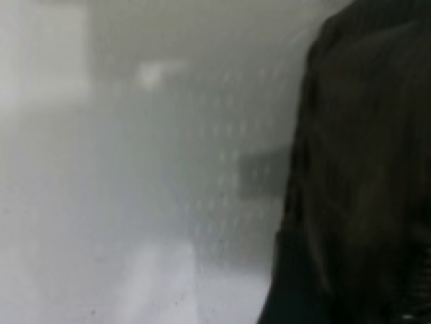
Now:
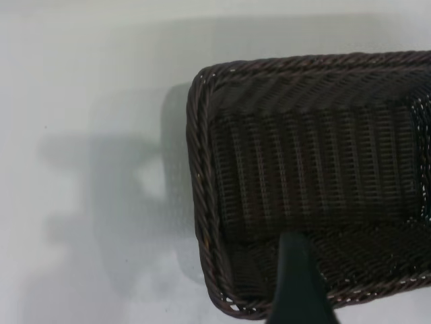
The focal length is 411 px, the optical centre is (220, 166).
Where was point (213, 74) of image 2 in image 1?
out of view
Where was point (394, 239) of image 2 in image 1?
out of view
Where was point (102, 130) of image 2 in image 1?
[77, 11]
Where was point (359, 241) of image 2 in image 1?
out of view
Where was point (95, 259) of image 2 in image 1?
[35, 292]
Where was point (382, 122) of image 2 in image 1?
out of view
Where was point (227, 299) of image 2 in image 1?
out of view
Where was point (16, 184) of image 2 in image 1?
out of view
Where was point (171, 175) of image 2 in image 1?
[219, 143]
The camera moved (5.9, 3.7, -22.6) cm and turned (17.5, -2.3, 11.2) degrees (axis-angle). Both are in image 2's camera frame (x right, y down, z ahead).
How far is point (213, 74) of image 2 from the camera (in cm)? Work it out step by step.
Match in image 1: out of view, so can't triangulate
Depth ≈ 30.2 cm
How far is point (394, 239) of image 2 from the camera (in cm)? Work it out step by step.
Match in image 1: out of view, so can't triangulate
Depth ≈ 41.5 cm
